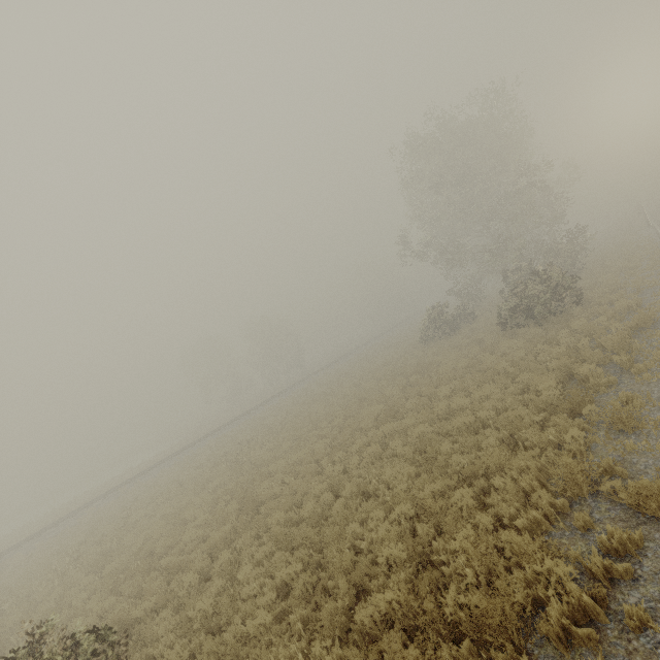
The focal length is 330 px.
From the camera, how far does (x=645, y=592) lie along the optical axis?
4141 millimetres

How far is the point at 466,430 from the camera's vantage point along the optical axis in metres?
10.1

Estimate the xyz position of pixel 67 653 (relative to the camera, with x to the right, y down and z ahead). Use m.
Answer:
(-4.94, 6.08, 6.21)

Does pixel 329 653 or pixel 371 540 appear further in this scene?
pixel 371 540

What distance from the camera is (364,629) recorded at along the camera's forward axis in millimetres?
5445

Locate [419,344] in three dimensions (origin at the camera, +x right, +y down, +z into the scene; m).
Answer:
(8.00, 1.34, 29.61)

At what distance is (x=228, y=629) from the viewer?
257 inches

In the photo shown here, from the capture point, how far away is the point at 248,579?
8117 mm

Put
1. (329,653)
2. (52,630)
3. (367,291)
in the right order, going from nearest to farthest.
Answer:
(329,653) → (52,630) → (367,291)

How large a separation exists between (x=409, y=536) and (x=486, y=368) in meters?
10.1

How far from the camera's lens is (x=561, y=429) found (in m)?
7.78

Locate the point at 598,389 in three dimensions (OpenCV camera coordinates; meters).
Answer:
(7.42, 1.64, 9.12)

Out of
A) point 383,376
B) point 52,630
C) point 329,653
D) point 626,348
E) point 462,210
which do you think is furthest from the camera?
point 462,210

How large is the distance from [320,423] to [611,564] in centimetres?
1477

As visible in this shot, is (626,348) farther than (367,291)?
No

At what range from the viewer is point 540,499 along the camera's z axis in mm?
6113

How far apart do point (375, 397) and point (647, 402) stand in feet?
40.9

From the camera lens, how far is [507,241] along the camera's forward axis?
86.0 feet

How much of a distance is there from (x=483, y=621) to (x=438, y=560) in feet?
5.82

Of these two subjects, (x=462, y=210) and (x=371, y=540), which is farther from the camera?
(x=462, y=210)

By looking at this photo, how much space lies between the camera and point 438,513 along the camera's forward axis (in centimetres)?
693

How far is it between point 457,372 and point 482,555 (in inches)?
429
